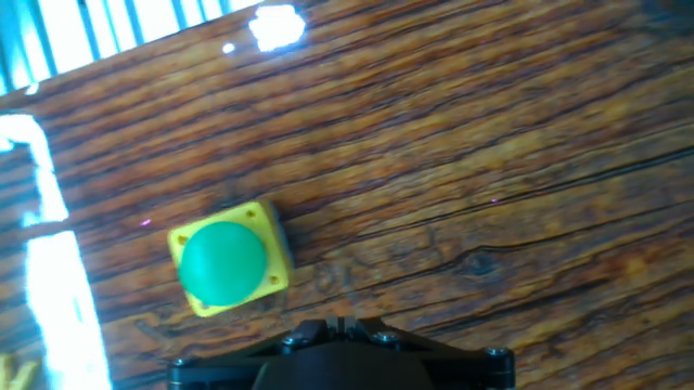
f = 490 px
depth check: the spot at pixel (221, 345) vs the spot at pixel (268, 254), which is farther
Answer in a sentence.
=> The spot at pixel (221, 345) is further away.
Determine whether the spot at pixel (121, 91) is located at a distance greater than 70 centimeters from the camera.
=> No
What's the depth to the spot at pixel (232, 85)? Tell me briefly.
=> Approximately 43.6 centimeters.
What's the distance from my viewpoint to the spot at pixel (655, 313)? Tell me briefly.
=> Around 44.0 centimeters.
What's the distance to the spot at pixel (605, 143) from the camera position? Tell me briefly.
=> Somewhere near 44.5 centimeters.
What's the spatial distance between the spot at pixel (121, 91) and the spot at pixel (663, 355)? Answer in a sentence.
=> They're about 53.4 centimeters apart.
